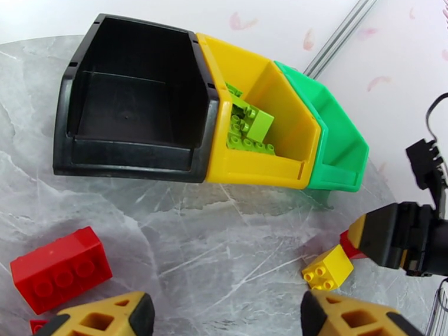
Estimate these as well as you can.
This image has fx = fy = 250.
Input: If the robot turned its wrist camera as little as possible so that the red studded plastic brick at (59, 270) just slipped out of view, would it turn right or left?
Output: right
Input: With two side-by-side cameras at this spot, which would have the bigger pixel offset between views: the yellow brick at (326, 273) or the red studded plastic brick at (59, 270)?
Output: the red studded plastic brick
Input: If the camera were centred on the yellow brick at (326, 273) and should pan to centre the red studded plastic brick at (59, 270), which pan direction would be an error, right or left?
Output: right
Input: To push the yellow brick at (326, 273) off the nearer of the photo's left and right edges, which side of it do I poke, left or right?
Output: left
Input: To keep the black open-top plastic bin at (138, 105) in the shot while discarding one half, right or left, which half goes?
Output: right
